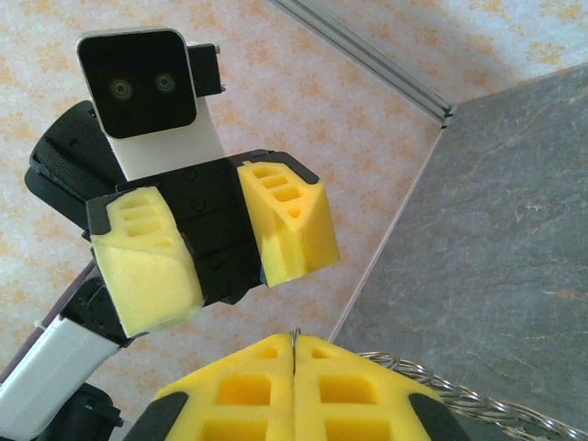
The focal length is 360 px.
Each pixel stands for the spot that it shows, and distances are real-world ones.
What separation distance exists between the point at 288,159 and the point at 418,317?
46.0 cm

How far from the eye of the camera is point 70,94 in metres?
0.655

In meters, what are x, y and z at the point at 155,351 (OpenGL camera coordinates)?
(-0.296, -0.280, -0.745)

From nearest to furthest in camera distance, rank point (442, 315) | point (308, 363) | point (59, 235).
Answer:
point (308, 363) → point (442, 315) → point (59, 235)

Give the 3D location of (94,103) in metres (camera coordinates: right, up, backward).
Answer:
(-0.084, 0.047, -0.147)

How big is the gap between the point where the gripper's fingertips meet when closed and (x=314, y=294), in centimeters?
73.6

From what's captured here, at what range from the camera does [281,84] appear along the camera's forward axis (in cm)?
73.9

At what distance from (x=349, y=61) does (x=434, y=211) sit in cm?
37.1

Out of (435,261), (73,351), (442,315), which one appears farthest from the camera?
(435,261)

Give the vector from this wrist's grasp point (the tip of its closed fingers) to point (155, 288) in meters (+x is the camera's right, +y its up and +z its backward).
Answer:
(-0.042, 0.014, -0.012)

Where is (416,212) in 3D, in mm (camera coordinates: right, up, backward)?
(227, 9, -684)

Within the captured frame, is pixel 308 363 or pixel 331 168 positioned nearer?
pixel 308 363

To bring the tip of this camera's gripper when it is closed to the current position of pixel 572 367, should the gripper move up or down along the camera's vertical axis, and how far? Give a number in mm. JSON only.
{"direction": "down", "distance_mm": 105}

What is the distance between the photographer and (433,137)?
830 mm

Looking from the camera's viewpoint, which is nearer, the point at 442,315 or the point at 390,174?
the point at 442,315

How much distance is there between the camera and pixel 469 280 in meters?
0.491

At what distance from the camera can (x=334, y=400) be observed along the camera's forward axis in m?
0.072

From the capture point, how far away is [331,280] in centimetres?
82.0

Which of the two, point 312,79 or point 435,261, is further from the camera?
point 312,79

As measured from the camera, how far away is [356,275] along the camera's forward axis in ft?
2.737

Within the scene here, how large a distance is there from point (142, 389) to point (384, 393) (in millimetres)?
826

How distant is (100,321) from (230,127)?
53.0 centimetres

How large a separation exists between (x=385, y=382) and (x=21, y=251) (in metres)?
0.808

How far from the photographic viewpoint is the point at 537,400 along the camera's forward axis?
34.5cm

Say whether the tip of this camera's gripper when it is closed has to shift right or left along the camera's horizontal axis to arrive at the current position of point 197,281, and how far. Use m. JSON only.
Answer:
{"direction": "left", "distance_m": 0.029}

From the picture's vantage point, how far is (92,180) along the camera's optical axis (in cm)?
21.6

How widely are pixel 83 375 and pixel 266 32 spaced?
26.19 inches
